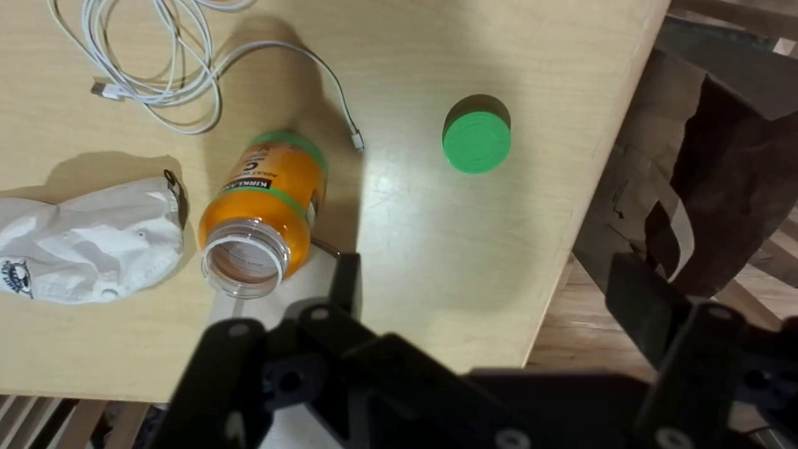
(1) If a visual-servo error is the bottle @ column 259, row 217's pixel position minus the green round lid's, does the x part of that error point left or right?
Solution: left
(2) Suppose the frame gets spun around a half turn. Would the bottle @ column 259, row 217 then be to the right or left of the green round lid?
Solution: right
